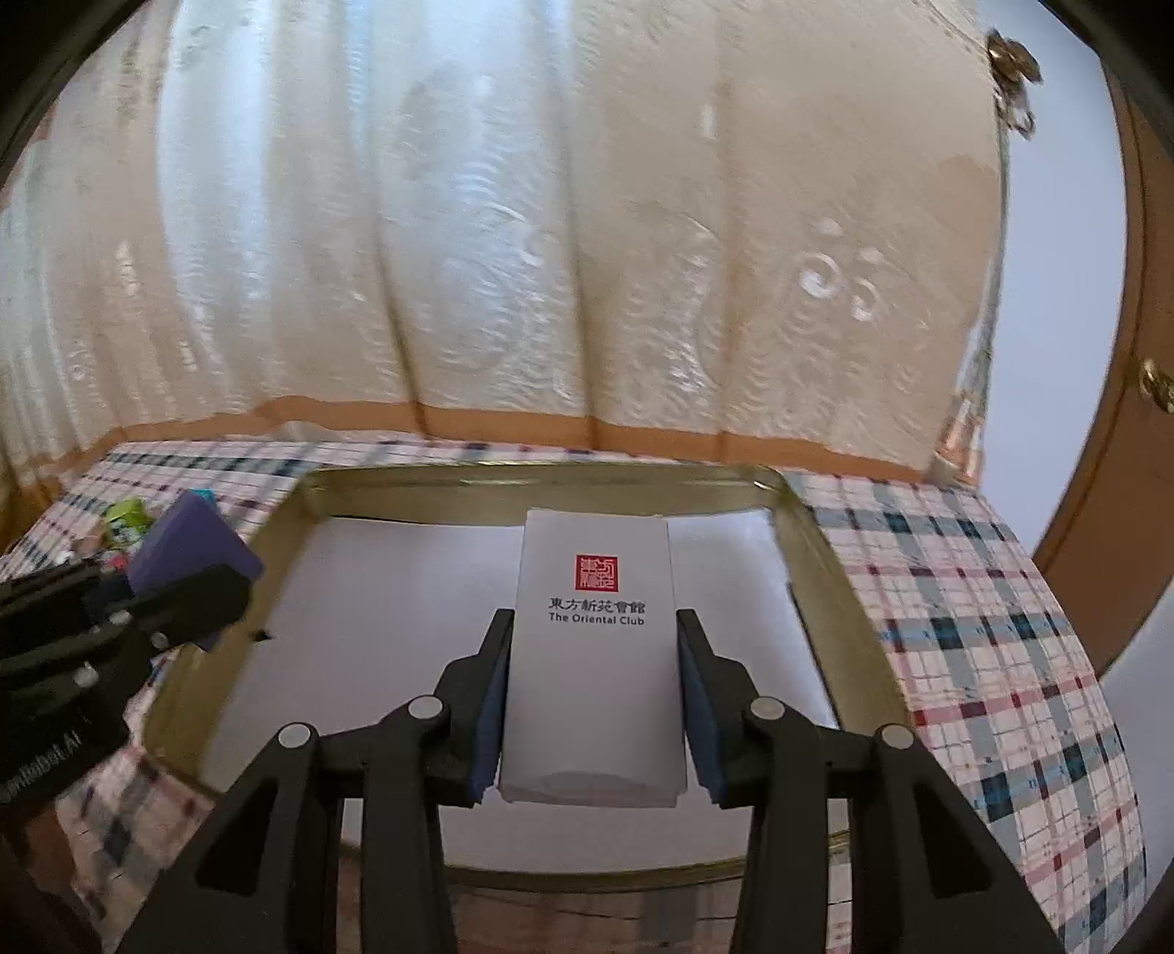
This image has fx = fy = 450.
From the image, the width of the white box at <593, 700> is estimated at four centimetres.
